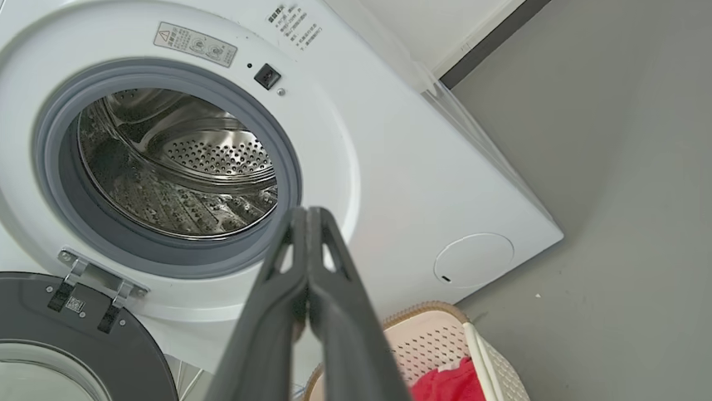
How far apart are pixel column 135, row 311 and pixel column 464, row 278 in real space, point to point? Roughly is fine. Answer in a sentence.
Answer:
The segment joining pixel column 135, row 311 and pixel column 464, row 278 has a length of 521 mm.
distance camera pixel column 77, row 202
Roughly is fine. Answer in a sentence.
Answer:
The depth at pixel column 77, row 202 is 526 mm.
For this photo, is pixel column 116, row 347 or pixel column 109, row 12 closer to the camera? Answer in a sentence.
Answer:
Between pixel column 109, row 12 and pixel column 116, row 347, the nearer to the camera turns out to be pixel column 109, row 12.
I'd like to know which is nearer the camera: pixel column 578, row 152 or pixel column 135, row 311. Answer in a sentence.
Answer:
In this photo, of pixel column 578, row 152 and pixel column 135, row 311, the one closer to the camera is pixel column 135, row 311.
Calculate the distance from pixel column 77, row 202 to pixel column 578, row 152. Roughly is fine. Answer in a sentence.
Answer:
A straight line from pixel column 77, row 202 to pixel column 578, row 152 would be 779 mm long.
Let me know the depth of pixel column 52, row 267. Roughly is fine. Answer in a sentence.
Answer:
The range from the camera to pixel column 52, row 267 is 561 mm.
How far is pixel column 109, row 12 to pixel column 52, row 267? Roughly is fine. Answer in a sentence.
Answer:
Measured point to point, pixel column 109, row 12 and pixel column 52, row 267 are 404 mm apart.
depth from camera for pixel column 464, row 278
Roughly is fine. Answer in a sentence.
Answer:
The depth at pixel column 464, row 278 is 647 mm.
